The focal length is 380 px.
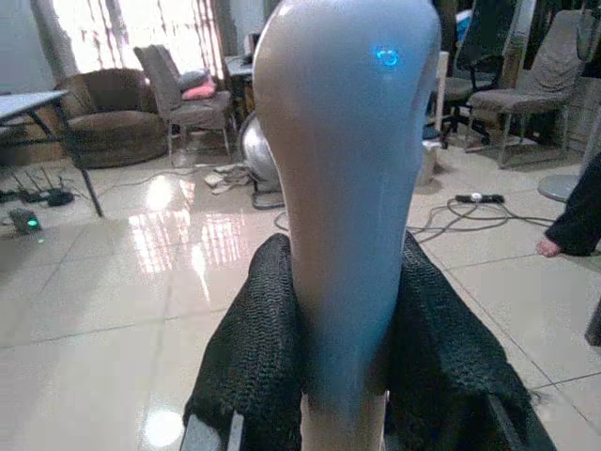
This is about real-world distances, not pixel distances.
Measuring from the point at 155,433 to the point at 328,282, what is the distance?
42.79 inches

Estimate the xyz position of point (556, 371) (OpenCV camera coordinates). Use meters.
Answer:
(0.673, 0.392, 1.017)

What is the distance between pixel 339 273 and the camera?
2.46 inches

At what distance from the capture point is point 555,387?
38.51 inches

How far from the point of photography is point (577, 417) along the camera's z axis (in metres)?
0.914

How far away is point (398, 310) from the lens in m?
0.072

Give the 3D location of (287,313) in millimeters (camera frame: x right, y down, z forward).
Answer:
(-3, 15, 65)

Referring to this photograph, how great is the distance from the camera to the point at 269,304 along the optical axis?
65 mm

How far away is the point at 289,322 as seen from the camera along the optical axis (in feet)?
0.206

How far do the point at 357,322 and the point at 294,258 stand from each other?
16 millimetres

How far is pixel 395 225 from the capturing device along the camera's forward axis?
0.062 metres

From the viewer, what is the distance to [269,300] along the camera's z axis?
0.218 ft

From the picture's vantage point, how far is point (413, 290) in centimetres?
7.0

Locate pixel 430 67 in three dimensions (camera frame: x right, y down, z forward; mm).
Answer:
(22, -27, 65)

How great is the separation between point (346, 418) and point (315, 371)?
0.015 m
